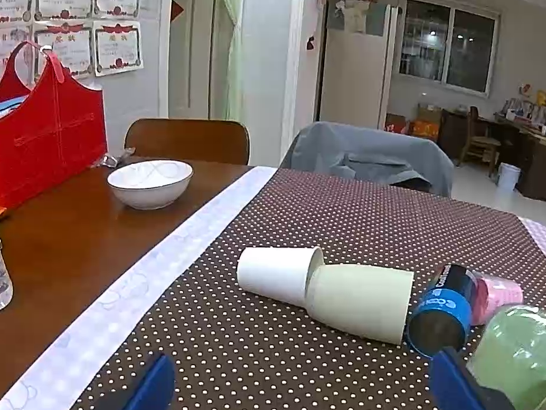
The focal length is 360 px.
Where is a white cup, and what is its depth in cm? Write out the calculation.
Position in the image: (276, 274)
Opposite edges: (280, 248), (280, 300)
Size in pixels = 300 - 248 = 52 px
True size ≈ 5.8 cm
Distance = focal length × true size / size in pixels = 360 × 5.8 / 52 = 40.2 cm
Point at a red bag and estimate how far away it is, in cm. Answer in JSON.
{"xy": [50, 138], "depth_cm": 66.0}
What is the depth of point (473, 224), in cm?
67.9
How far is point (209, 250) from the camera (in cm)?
51.0
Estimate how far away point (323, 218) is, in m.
0.632
